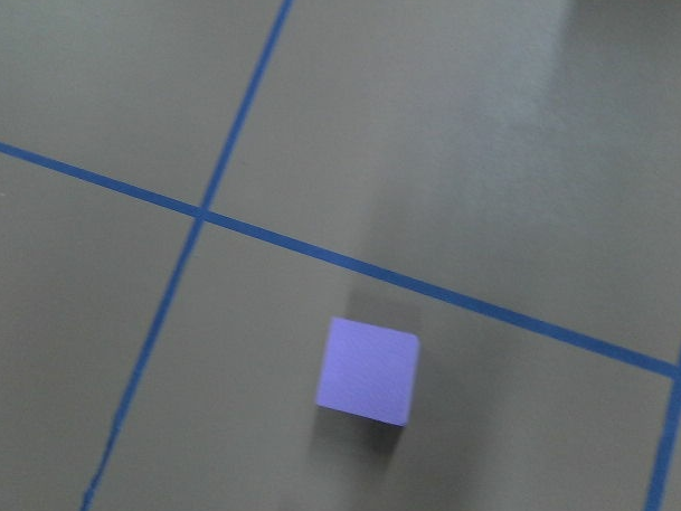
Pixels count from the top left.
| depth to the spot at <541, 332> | 15 inches. |
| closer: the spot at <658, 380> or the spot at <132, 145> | The spot at <658, 380>. |
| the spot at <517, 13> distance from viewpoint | 18 inches. |
